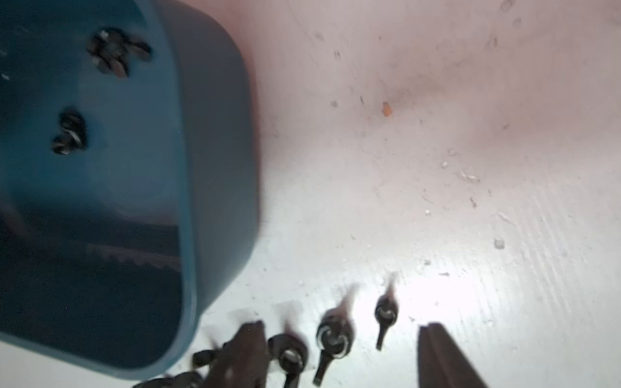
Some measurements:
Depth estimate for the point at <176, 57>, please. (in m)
about 0.110 meters
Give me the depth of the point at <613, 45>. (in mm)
about 110 millimeters
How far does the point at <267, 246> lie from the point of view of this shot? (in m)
about 0.197 meters
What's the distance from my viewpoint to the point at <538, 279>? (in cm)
about 14.2 centimeters
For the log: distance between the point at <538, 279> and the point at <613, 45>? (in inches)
about 3.8 inches
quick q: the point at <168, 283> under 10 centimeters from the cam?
no
